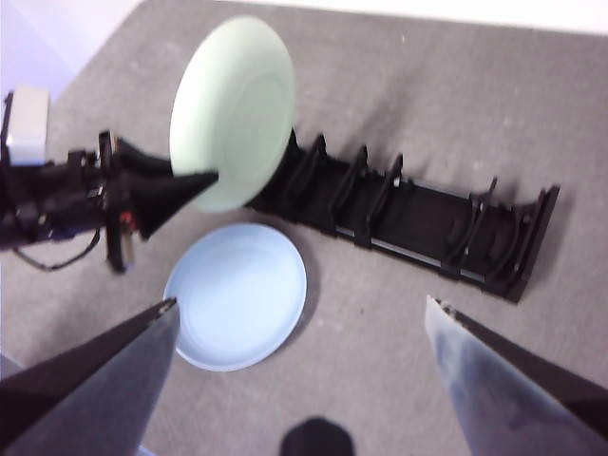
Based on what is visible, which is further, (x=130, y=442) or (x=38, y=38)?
(x=38, y=38)

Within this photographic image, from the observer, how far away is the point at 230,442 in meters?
0.501

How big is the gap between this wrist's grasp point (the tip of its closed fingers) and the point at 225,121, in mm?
314

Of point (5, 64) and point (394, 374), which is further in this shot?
point (5, 64)

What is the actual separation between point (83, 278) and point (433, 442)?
54.6cm

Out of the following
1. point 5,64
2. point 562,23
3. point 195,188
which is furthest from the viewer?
point 5,64

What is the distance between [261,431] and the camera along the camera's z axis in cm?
49.8

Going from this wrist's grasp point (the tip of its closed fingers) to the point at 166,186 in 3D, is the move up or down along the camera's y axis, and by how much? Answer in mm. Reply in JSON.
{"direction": "up", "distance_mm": 63}

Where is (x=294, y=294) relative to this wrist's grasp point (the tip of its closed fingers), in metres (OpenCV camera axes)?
(-0.023, 0.063, 0.427)

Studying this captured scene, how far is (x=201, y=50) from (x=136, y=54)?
2.053 ft

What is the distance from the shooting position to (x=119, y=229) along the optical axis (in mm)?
386

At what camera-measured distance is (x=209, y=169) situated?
1.384ft

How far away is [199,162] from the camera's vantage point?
412 millimetres

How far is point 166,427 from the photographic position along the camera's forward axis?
1.729 feet

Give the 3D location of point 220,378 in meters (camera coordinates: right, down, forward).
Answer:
(-0.114, 0.191, 0.540)

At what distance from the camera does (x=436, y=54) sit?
2.290ft

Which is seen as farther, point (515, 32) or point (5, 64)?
point (5, 64)

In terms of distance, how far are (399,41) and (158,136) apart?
0.454 m

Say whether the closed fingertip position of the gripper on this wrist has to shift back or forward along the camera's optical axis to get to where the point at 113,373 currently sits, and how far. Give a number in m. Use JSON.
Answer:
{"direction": "back", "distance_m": 0.042}

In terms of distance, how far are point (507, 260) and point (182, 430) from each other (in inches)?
17.08

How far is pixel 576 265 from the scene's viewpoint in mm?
498

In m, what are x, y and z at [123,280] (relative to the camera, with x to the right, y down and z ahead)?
(-0.283, 0.081, 0.646)

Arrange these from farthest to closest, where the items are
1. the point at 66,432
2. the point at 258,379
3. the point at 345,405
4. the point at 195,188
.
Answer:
the point at 258,379 → the point at 345,405 → the point at 195,188 → the point at 66,432

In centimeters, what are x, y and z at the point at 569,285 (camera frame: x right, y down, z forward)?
(29.3, 6.7, 49.0)

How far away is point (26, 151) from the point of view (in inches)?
13.85

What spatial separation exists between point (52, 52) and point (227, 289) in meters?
1.343

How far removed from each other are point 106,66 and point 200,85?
2.175ft
